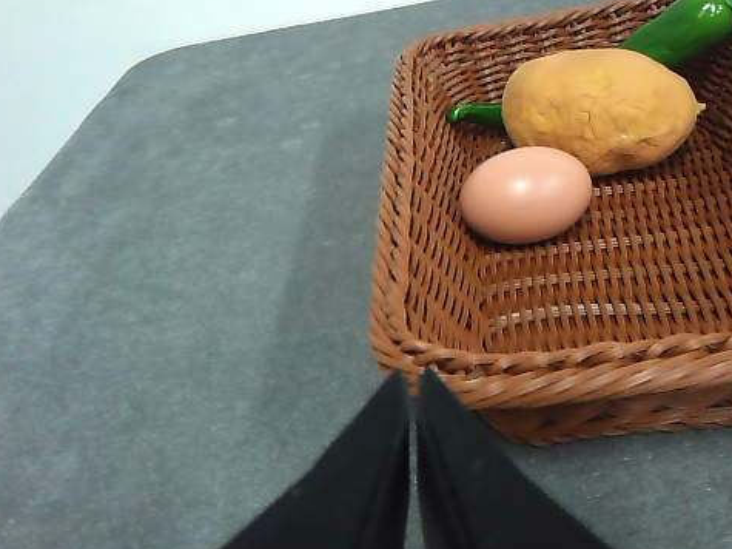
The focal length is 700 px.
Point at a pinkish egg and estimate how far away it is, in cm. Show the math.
Location: (526, 193)
Opposite edges: (463, 211), (590, 179)
Span in the image = √((590 − 463)² + (211 − 179)²) = 131 px
Physical span ≈ 5.8 cm
Distance from the camera = focal length × physical span / span in the image = 700 × 5.8 / 131 = 31.0 cm
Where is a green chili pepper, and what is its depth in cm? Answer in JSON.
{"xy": [694, 23], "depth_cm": 36.1}
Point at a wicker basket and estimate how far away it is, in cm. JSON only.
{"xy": [418, 316], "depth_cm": 23.2}
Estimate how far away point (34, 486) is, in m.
0.269
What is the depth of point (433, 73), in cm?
42.0
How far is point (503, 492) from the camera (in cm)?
8.2
